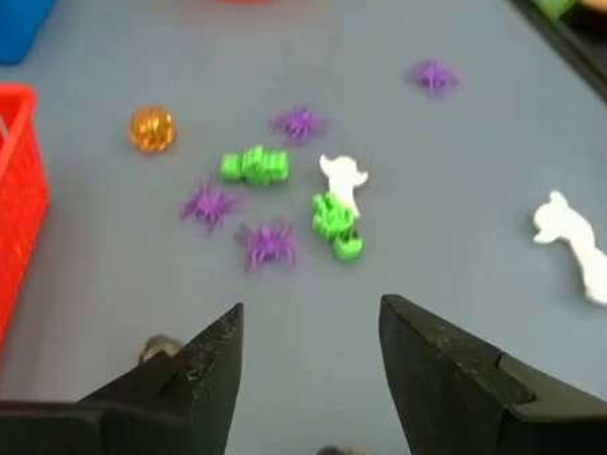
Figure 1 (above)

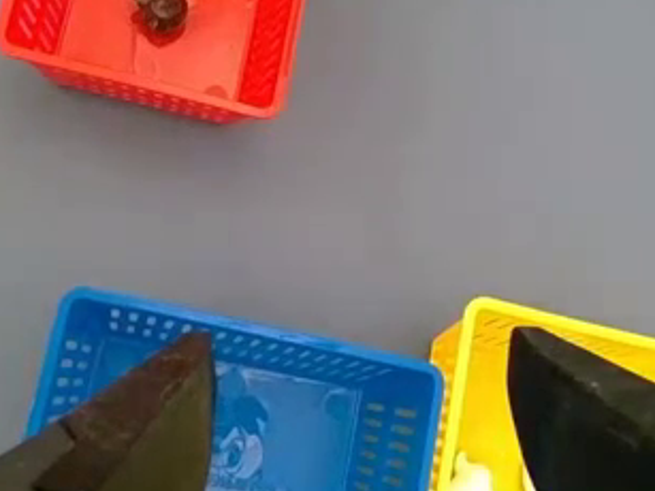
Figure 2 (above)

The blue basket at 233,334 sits 10.5 in from the camera.
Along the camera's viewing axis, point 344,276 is 13.2 in out.
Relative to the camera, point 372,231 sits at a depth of 13.5 in.
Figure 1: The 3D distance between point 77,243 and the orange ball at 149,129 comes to 2.8 in.
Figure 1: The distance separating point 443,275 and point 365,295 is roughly 1.6 in.
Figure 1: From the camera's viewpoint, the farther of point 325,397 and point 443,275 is point 443,275.
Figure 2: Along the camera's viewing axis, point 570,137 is 15.2 in out.
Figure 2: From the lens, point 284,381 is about 12.5 in away.
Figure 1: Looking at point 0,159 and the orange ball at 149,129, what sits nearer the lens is point 0,159.
